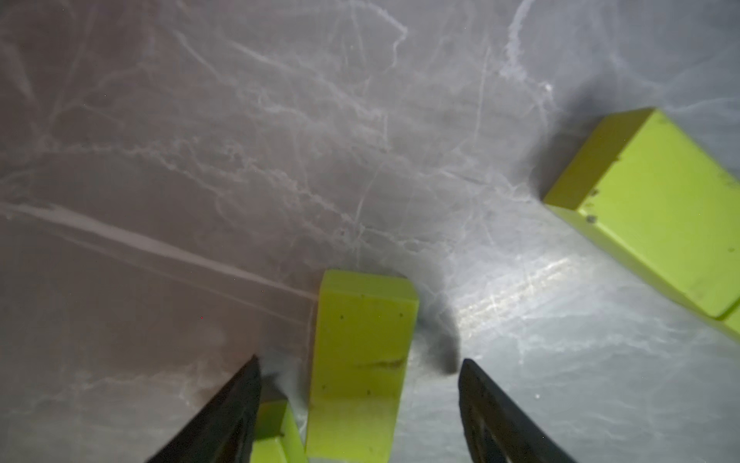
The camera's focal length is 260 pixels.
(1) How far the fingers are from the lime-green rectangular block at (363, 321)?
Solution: The fingertips are 30 millimeters from the lime-green rectangular block at (363, 321).
